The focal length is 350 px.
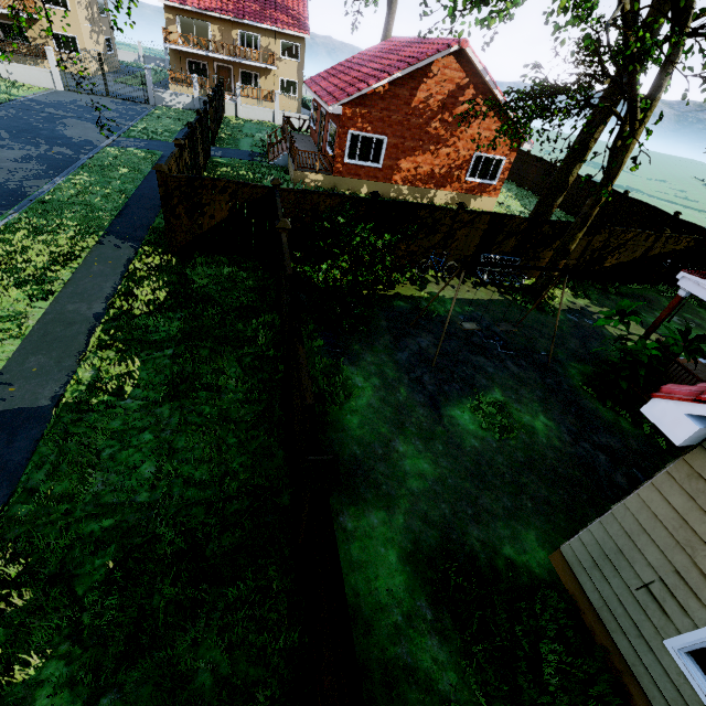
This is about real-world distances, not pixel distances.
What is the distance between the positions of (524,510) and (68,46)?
50.2 metres

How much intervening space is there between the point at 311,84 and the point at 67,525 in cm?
2487

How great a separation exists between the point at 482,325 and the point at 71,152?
804 inches

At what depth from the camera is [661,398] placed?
3.87 m

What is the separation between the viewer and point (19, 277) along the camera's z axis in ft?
29.0

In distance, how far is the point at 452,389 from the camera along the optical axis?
8383mm

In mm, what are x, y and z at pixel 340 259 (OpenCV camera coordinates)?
(-364, -2676, 10133)

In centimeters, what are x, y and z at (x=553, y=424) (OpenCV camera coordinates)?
(461, 164, 812)

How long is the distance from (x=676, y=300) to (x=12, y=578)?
43.4 feet

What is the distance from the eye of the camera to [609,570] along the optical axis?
15.5ft

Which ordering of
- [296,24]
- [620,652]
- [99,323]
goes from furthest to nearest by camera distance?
[296,24] > [99,323] > [620,652]

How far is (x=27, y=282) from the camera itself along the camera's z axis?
887 cm

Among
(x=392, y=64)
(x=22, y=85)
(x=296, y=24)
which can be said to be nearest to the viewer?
(x=392, y=64)

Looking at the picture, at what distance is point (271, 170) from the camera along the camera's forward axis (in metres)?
19.8

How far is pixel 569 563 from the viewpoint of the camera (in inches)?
209

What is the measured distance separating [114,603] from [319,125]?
79.5 feet

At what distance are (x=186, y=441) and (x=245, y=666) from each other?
11.1 ft

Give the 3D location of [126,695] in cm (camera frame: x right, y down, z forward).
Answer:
(-242, 365, 376)

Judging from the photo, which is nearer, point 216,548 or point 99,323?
point 216,548

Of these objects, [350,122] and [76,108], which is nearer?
[350,122]

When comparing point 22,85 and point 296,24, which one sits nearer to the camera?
point 22,85

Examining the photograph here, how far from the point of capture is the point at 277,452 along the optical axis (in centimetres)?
629

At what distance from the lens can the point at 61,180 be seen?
1427 centimetres
